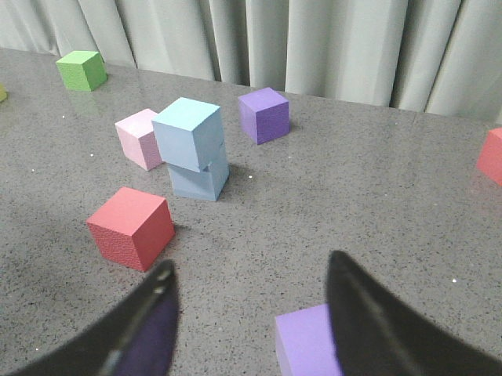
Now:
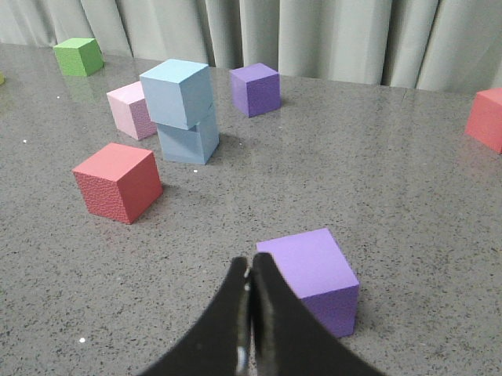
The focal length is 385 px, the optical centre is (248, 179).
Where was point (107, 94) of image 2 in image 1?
[115, 121]
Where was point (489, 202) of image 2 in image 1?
[499, 251]
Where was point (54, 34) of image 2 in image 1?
[55, 41]
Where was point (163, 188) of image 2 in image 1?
[175, 229]
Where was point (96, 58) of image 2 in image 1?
[100, 72]
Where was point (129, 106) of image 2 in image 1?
[138, 139]
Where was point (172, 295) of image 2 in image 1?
[189, 357]
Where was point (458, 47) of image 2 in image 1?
[470, 73]
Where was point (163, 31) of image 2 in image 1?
[168, 44]
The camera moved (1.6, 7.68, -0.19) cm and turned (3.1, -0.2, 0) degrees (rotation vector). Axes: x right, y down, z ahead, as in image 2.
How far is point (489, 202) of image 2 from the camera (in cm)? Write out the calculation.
Same point in image 1: (499, 251)
Lens distortion: small
Without the rotation = (499, 251) rotated by (-3.1, 0.2, 0) degrees = (504, 273)
Disparity in y = 273 - 202 = 71 px
Pixels from centre = 273 - 179 = 94 px
Depth = (focal length * move down - pixels from centre * move ahead) / disparity = (385 * 7.68 - 94 * (-0.19)) / 71 = (2956.8 - (-17.86)) / 71 = 2974.66 / 71 = 41.9 cm
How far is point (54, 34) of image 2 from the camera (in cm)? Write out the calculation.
Same point in image 1: (55, 41)
Lens distortion: small
Without the rotation = (55, 41) rotated by (-3.1, 0.2, 0) degrees = (60, 64)
Disparity in y = 64 - 34 = 30 px
Pixels from centre = 64 - 179 = -115 px
Depth = (focal length * move down - pixels from centre * move ahead) / disparity = (385 * 7.68 - (-115) * (-0.19)) / 30 = (2956.8 - 21.85) / 30 = 2934.95 / 30 = 97.8 cm
